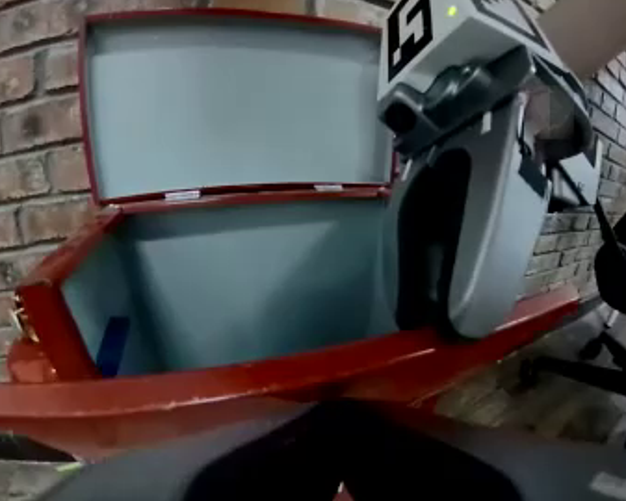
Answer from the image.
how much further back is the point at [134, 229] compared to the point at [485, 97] Around 173mm deeper.
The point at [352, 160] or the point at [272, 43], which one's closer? Going with the point at [272, 43].
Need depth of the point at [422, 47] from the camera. Approximately 124mm.
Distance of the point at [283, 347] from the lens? Estimated at 417mm.
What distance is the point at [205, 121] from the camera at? It's about 300mm away.
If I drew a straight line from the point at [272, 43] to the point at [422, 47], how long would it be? Somewhere around 232mm.
